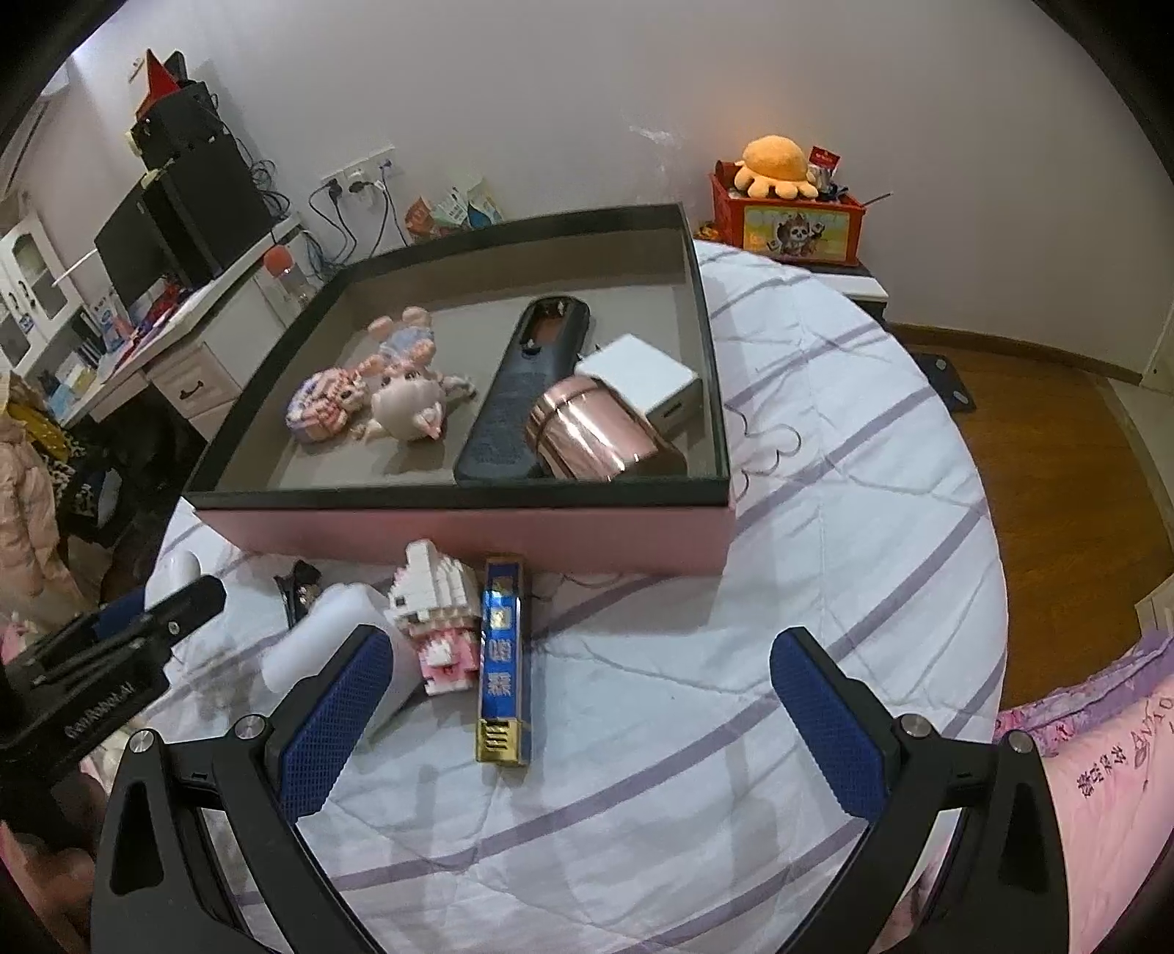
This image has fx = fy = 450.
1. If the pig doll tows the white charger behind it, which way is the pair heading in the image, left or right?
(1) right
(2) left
2
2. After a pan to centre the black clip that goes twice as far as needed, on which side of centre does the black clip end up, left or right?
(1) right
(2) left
1
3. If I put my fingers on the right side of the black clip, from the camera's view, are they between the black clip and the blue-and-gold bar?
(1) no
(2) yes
2
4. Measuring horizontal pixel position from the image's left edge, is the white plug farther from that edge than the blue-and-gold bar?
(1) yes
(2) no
2
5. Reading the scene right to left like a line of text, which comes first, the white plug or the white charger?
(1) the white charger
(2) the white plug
1
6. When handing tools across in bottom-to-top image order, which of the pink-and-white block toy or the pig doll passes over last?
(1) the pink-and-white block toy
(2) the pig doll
2
